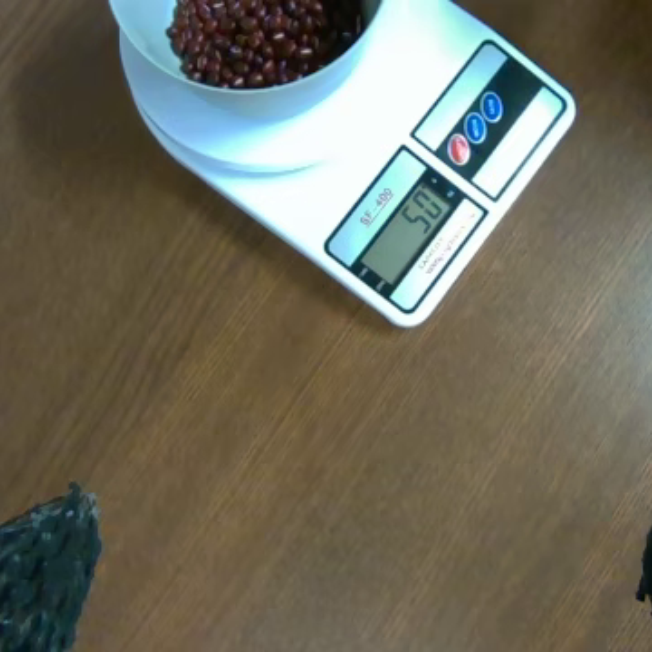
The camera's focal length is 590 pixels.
Seen from the gripper's frame, the fingertips reach the scale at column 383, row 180 by moving 0.1 centimeters right, 0.8 centimeters up and 22.8 centimeters forward.
Getting the TCP in line with the round white bowl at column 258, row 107 takes 5.4 centimeters left and 4.5 centimeters up.
Right now, the display is 22.2 centimeters from the gripper tips.
In the pointing direction, the distance still to close between the jaws and the round white bowl is 20.2 centimeters.
